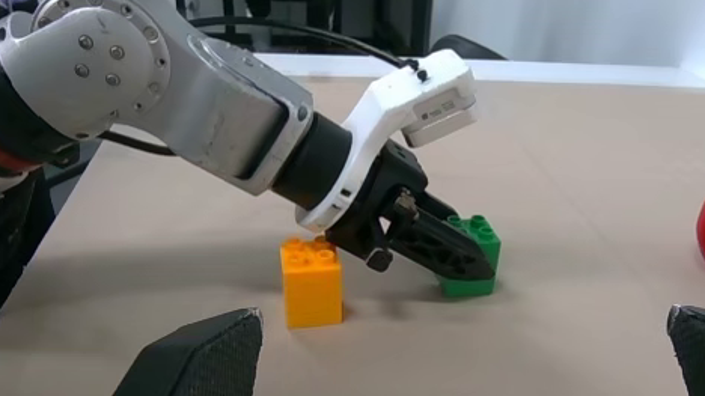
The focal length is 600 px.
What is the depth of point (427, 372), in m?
0.306
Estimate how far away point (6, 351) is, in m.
0.293
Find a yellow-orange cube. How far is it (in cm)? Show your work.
Location: (312, 282)
Edge pixels: (309, 240), (317, 325)
Apparent size = sqrt((317 - 309)^2 + (325 - 240)^2) = 85 px
Real size ≈ 4.8 cm
Depth = focal length * real size / apparent size = 600 * 4.8 / 85 = 33.9 cm
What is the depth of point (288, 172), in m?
0.299
